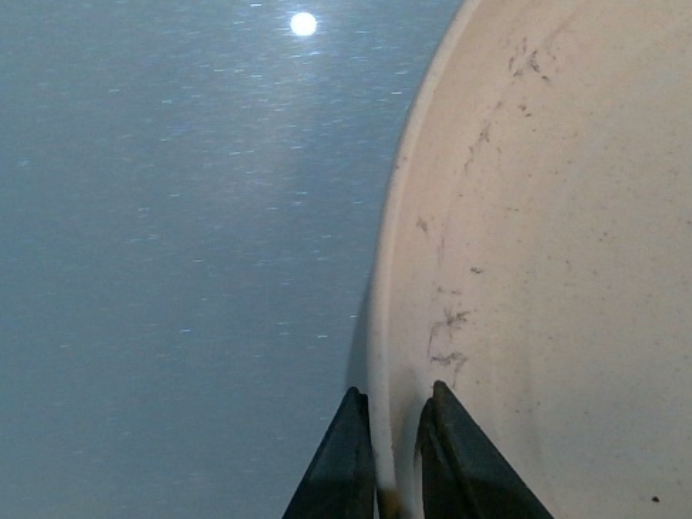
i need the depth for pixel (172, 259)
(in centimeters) Somewhere near 13.0cm.
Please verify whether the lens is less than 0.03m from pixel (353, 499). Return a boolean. false
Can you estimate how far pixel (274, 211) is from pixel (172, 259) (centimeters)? That's roughly 2.6cm.
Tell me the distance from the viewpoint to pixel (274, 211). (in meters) I'd estimate 0.133m.
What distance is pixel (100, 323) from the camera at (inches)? The camera is 5.0in from pixel (100, 323).
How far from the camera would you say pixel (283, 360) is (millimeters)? About 128mm.
